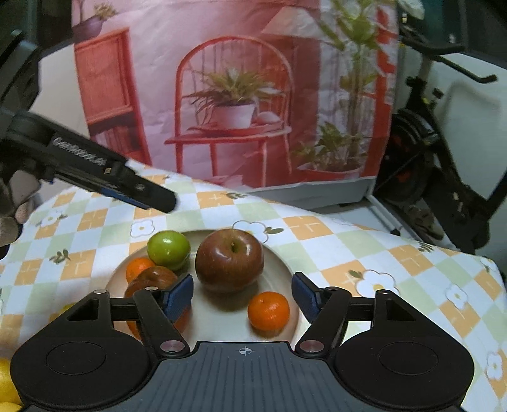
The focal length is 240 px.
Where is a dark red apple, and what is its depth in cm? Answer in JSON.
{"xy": [229, 258], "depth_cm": 20.5}
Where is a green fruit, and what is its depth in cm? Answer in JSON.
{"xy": [168, 246], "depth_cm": 23.2}
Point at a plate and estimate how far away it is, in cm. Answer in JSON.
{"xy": [219, 318], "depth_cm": 20.9}
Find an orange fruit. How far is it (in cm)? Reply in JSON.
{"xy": [268, 308], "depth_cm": 18.7}
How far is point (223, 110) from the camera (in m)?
0.742
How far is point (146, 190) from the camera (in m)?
0.161
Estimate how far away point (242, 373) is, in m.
0.048
